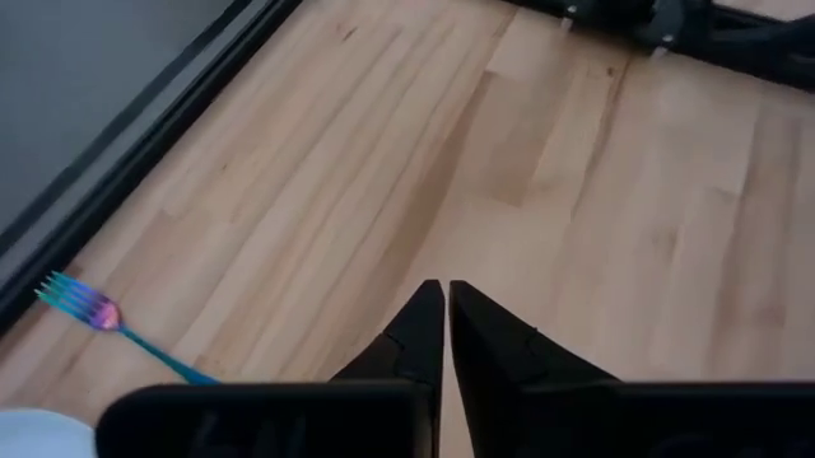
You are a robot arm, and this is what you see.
Measure the sideways offset of the fork at (66, 293) from the jaws.

Left by 0.30 m.

I need the approach-axis distance from the fingertips to the fork at (66, 293).

0.20 m.

